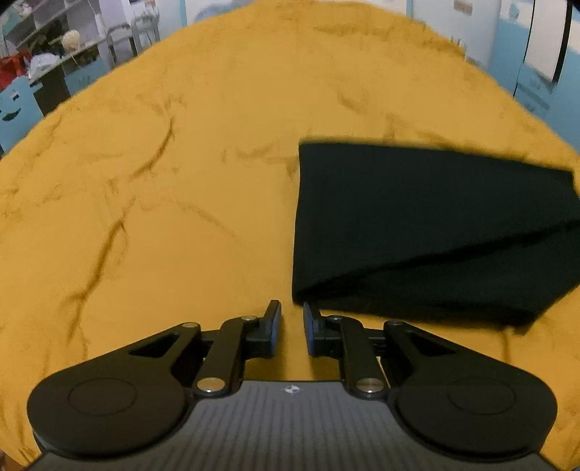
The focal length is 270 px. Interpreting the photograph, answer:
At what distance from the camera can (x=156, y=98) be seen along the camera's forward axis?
532mm

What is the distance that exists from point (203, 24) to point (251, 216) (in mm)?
1412

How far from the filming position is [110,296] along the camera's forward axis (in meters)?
0.17

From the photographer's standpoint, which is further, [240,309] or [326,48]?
[326,48]

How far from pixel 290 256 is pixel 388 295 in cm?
7.8

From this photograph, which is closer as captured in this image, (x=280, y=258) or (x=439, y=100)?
(x=280, y=258)

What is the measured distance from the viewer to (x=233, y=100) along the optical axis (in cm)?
47.5

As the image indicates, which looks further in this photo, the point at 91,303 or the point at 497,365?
the point at 91,303

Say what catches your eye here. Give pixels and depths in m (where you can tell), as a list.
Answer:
- ochre bedspread (152, 188): 0.280 m
- pants (428, 225)

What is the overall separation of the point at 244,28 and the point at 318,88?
960 mm

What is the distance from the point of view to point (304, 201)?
239mm

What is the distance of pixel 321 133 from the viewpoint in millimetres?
364

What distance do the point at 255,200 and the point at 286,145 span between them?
122 mm

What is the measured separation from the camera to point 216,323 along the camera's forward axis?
0.549ft

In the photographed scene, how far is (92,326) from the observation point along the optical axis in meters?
0.16

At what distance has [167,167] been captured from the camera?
317 mm

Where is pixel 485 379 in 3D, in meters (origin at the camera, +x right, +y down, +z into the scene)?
(0.052, 0.037, 0.051)

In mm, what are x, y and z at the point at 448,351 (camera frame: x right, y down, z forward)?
(51, 36, 71)
